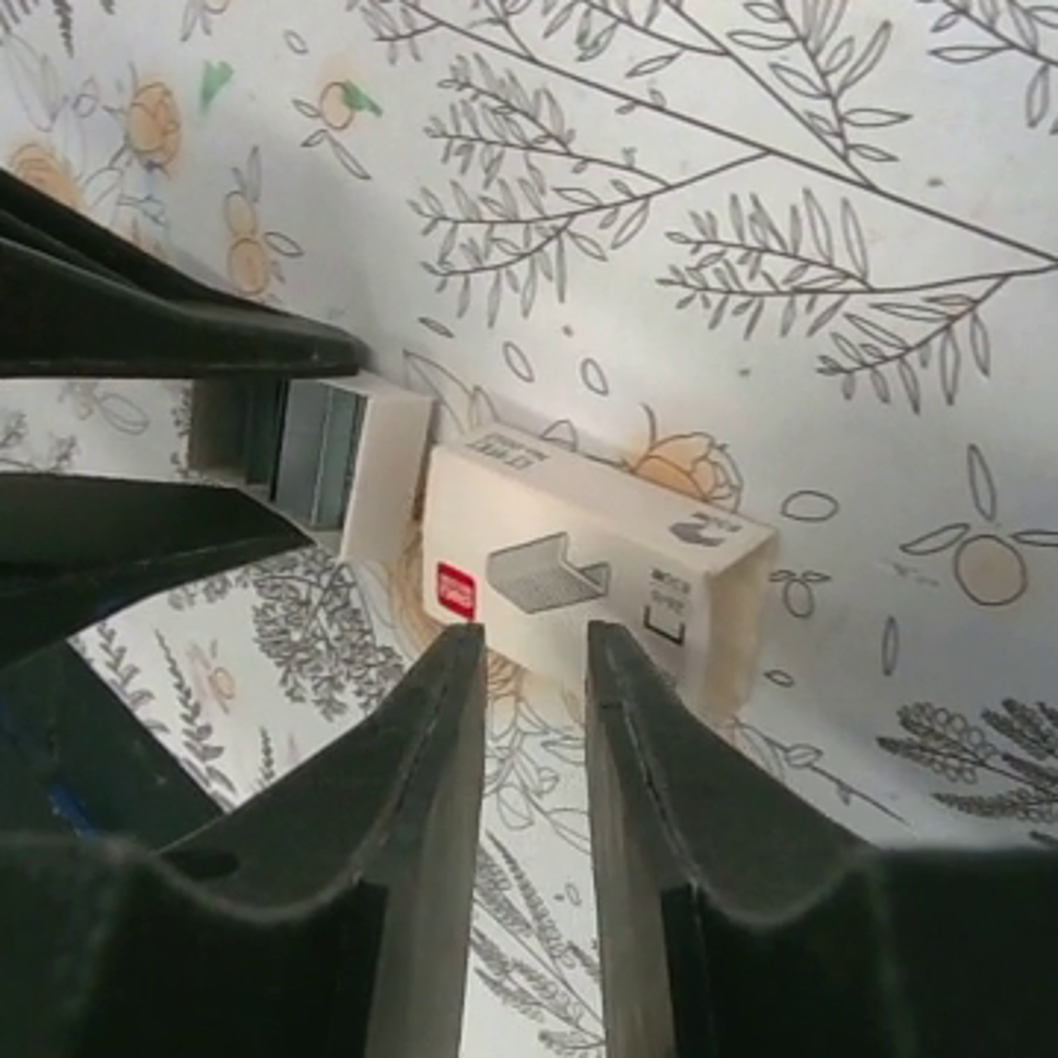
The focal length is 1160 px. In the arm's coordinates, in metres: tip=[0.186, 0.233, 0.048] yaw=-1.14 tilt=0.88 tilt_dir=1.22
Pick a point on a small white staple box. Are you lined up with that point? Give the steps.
Small white staple box: pixel (548, 545)
Going straight down, the gripper lands at: (629, 603)
Gap right in the picture ≈ -0.015 m
Gap up in the picture ≈ 0.006 m
Picture right, in the arm's axes = (cos(yaw), sin(yaw)) = (cos(-1.14), sin(-1.14)) = (0.418, -0.909)
Picture up, in the arm's axes = (-sin(yaw), cos(yaw)) = (0.909, 0.418)
Move = gap right × picture right + gap up × picture up = -0.015 × (0.418, -0.909) + 0.006 × (0.909, 0.418) = (-0.001, 0.016) m
New position = tip + move = (0.186, 0.233) + (-0.001, 0.016) = (0.185, 0.249) m
Length of the move = √((-0.001)² + 0.016²) = 0.016 m
Lined up (within 0.02 m)? 0.016 < 0.02, so yes
